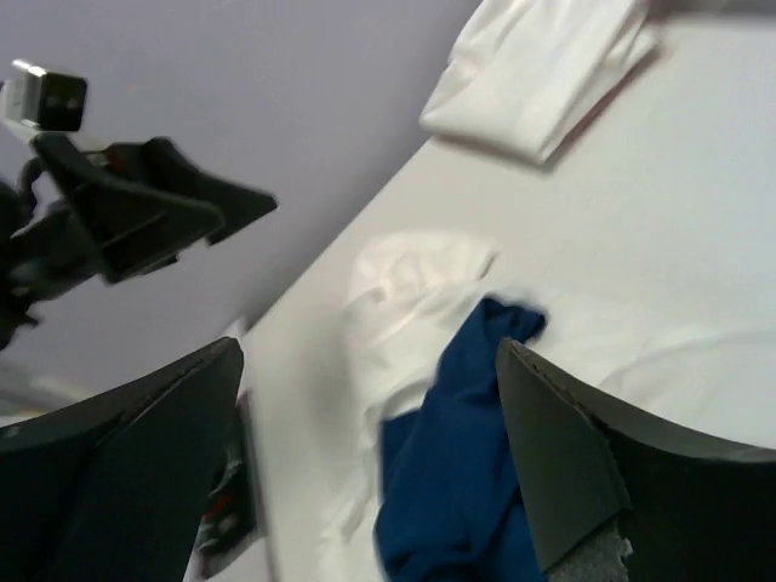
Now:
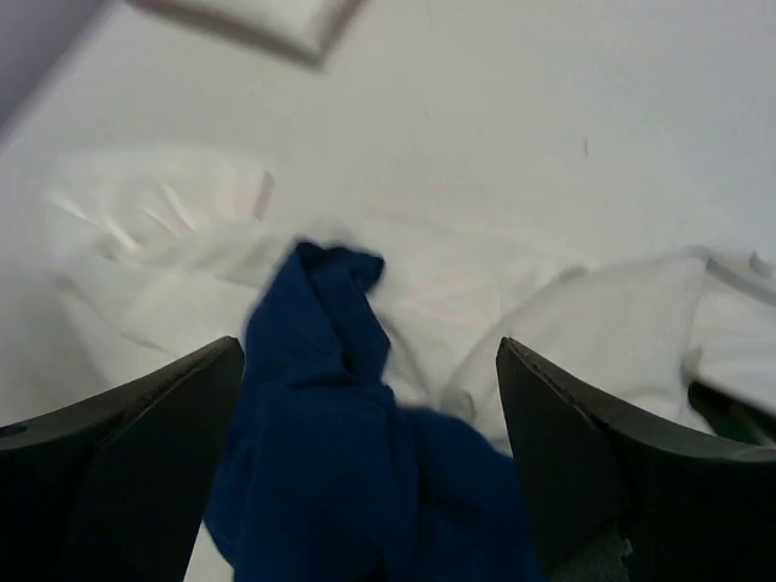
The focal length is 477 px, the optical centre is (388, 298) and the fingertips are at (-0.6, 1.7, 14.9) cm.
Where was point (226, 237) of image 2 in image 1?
[446, 293]
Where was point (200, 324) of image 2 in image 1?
[415, 354]
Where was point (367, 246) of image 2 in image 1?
[540, 307]
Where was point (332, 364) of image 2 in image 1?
[482, 387]
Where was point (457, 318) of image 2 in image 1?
[592, 363]
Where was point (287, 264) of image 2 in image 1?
[473, 314]
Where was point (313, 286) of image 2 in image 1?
[485, 330]
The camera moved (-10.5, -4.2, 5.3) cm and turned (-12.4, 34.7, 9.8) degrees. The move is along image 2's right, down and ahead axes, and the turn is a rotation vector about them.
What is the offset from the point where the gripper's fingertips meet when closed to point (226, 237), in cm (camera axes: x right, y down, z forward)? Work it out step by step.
Same point in image 1: (446, 293)
Lens distortion: small
Corrected for the turn = (446, 293) rotated by (12.4, -34.7, -9.8) degrees = (122, 194)
Shift in x = 122 − 226 = -104 px
Pixels from centre = 122 − 388 = -266 px
Depth = (focal length × move right − pixels from centre × move ahead) / shift = (477 × (-10.5) − (-266) × 5.3) / (-104) = (-5008.5 − (-1409.8)) / (-104) = -3598.7 / (-104) = 34.6 cm
Right of the camera = (x − centre x) × depth / focal length = (226 − 388) × 34.6 / 477 = -11.8 cm
Down from the camera = (y − centre y) × depth / focal length = (237 − 298) × 34.6 / 477 = -4.4 cm
Offset = (right, down, depth) − fingertips = (-11.8, -4.4, 34.6) − (-0.6, 1.7, 14.9) = (-11.2, -6.1, 19.7) cm
Between the fingers? no
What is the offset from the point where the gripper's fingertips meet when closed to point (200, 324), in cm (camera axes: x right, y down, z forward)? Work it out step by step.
Same point in image 1: (415, 354)
Lens distortion: small
Corrected for the turn = (415, 354) rotated by (12.4, -34.7, -9.8) degrees = (98, 270)
Shift in x = 98 − 200 = -102 px
Pixels from centre = 98 − 388 = -290 px
Depth = (focal length × move right − pixels from centre × move ahead) / shift = (477 × (-10.5) − (-290) × 5.3) / (-102) = (-5008.5 − (-1537)) / (-102) = -3471.5 / (-102) = 34.0 cm
Right of the camera = (x − centre x) × depth / focal length = (200 − 388) × 34.0 / 477 = -13.4 cm
Down from the camera = (y − centre y) × depth / focal length = (324 − 298) × 34.0 / 477 = 1.9 cm
Offset = (right, down, depth) − fingertips = (-13.4, 1.9, 34.0) − (-0.6, 1.7, 14.9) = (-12.8, 0.2, 19.1) cm
Between the fingers? no
